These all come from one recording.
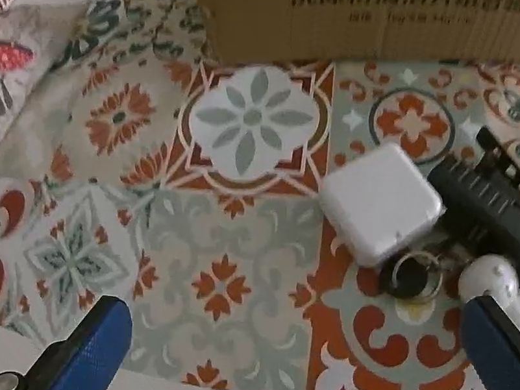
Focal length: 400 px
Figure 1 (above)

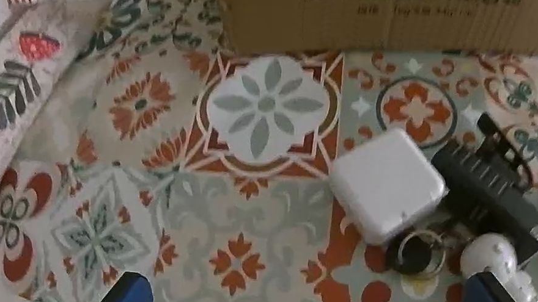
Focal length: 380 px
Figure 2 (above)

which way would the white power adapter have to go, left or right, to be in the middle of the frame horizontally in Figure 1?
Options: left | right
left
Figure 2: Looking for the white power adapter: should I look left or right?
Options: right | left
right
